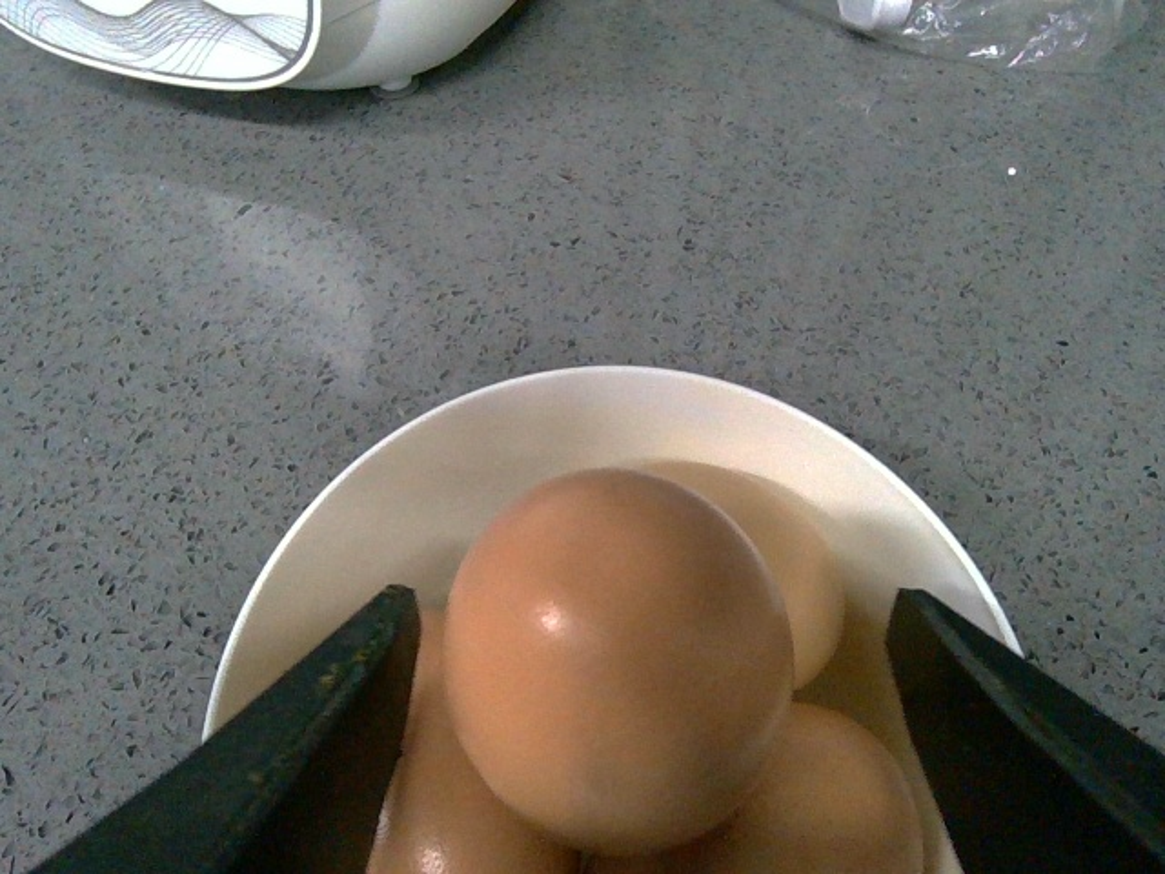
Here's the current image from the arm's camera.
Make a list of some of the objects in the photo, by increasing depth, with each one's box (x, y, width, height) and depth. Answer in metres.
1. brown egg: [446, 470, 346, 384], 0.071 m
2. brown egg: [368, 610, 211, 264], 0.096 m
3. brown egg: [588, 703, 335, 171], 0.099 m
4. brown egg: [646, 462, 199, 226], 0.120 m
5. white bowl: [204, 366, 815, 508], 0.130 m

